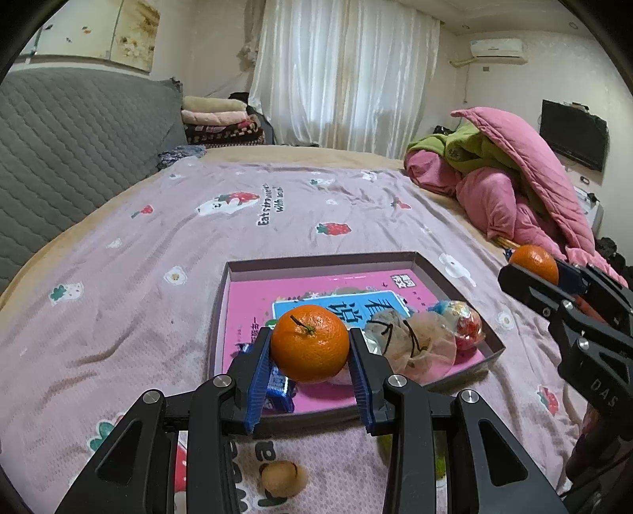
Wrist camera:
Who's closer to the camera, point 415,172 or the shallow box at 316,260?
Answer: The shallow box at 316,260
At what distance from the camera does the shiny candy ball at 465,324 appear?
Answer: 21.8 cm
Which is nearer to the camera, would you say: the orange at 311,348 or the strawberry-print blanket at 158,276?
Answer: The orange
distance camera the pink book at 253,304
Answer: 30.1 cm
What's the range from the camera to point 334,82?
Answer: 210.6 cm
